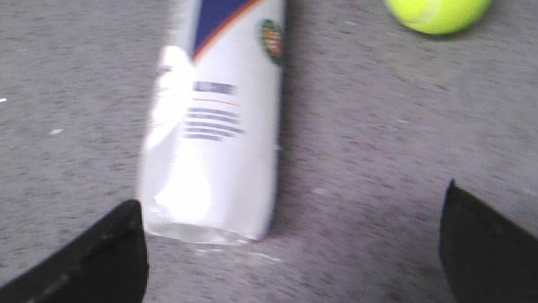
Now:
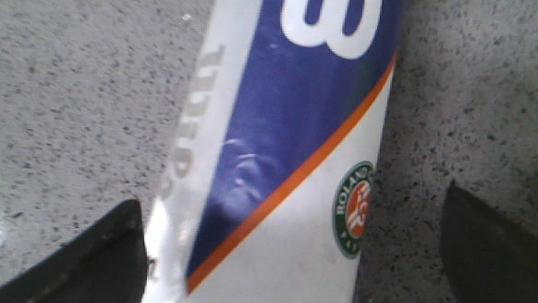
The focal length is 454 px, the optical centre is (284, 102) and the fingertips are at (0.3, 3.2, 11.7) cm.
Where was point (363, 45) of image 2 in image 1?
out of view
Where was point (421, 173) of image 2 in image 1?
[312, 56]
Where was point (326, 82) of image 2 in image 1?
out of view
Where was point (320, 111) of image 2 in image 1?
out of view
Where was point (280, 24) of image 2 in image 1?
out of view
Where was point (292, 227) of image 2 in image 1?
[238, 35]
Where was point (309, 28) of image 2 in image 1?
out of view
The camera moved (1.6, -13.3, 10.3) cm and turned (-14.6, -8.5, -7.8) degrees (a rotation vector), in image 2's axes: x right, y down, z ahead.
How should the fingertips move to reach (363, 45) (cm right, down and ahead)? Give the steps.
In image 1: out of view, so can't triangulate
Estimated depth ≈ 14.6 cm
Right of the camera = (x − centre x) × depth / focal length = (363 − 284) × 14.6 / 454 = 2.5 cm
Down from the camera = (y − centre y) × depth / focal length = (45 − 102) × 14.6 / 454 = -1.8 cm
From the fingertips = (right, down, depth) − fingertips = (2.5, -1.8, 14.6) − (0.3, 3.2, 11.7) = (2.2, -5.0, 2.9) cm
If I closed now, would that point be between the fingertips? no
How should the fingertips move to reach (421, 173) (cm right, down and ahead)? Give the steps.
In image 1: (312, 56)
Lens distortion: small
Corrected for the turn = (312, 56) rotated by (14.6, 8.5, 7.8) degrees = (400, -59)
Shift in y = -59 − 173 = -232 px
Pixels from centre = -59 − 102 = -161 px
Depth = (focal length × move down − pixels from centre × move ahead) / shift = (454 × (-13.3) − (-161) × 10.3) / (-232) = (-6038.2 − (-1658.3)) / (-232) = -4379.9 / (-232) = 18.9 cm
Right of the camera = (x − centre x) × depth / focal length = (421 − 284) × 18.9 / 454 = 5.7 cm
Down from the camera = (y − centre y) × depth / focal length = (173 − 102) × 18.9 / 454 = 3.0 cm
From the fingertips = (right, down, depth) − fingertips = (5.7, 3.0, 18.9) − (0.3, 3.2, 11.7) = (5.4, -0.2, 7.2) cm
If I closed now, would that point be between the fingertips? no
